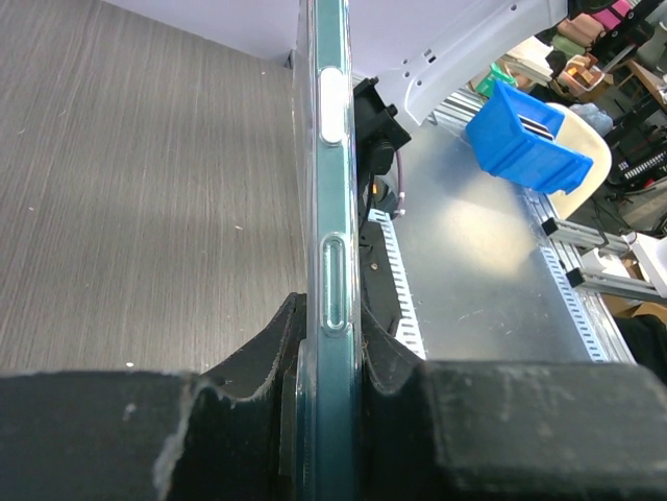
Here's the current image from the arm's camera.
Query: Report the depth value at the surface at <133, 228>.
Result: 40 centimetres from the camera.
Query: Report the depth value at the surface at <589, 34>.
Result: 380 centimetres from the camera.
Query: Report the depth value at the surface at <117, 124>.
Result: 46 centimetres from the camera.
